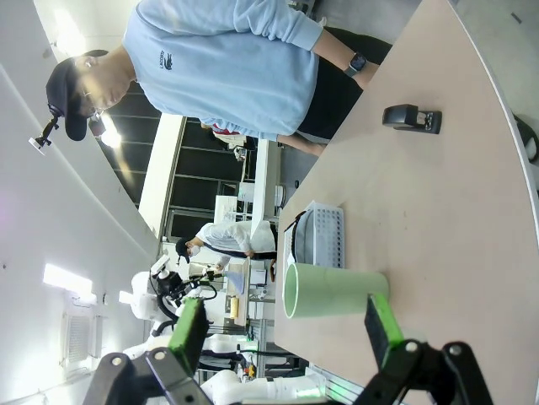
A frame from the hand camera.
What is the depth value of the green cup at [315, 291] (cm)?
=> Approx. 42.4 cm.
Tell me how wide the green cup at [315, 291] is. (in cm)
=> Approx. 7.2 cm.
